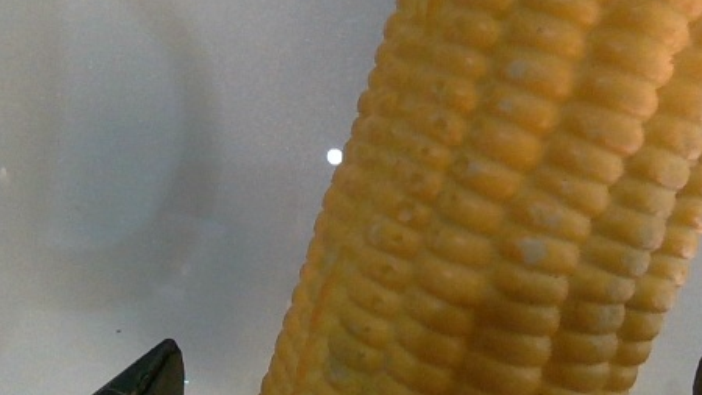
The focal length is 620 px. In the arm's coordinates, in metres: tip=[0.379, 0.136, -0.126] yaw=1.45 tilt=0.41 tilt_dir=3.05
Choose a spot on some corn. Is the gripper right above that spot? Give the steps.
Corn: at (512, 238)
Going straight down, the gripper lands at: (436, 367)
Gap right in the image: about 0.005 m
Gap up in the image: about 0.026 m
Image right, in the arm's axes = (cos(yaw), sin(yaw)) = (cos(1.45), sin(1.45)) = (0.121, 0.993)
Image up, in the arm's axes = (-sin(yaw), cos(yaw)) = (-0.993, 0.121)
Move = gap right * image right + gap up * image up = 0.005 * (0.121, 0.993) + 0.026 * (-0.993, 0.121) = (-0.025, 0.008) m
New position = tip + move = (0.379, 0.136) + (-0.025, 0.008) = (0.354, 0.144) m
Length of the move = sqrt((-0.025)^2 + 0.008^2) = 0.026 m
Lined up (within 0.02 m)? 0.026 >= 0.02, so no
